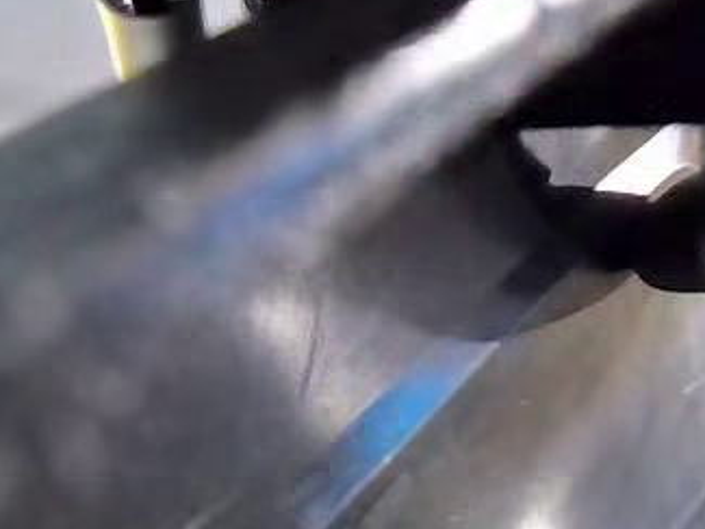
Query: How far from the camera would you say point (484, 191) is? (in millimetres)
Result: It's 115 mm away.
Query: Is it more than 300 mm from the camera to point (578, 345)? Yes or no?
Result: no
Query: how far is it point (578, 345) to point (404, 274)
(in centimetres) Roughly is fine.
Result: About 4 cm.
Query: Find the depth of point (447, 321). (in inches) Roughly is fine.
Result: The depth is 4 in.
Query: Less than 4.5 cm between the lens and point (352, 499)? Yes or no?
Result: no
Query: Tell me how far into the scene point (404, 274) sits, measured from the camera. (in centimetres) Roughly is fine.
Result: Roughly 11 cm from the viewpoint.
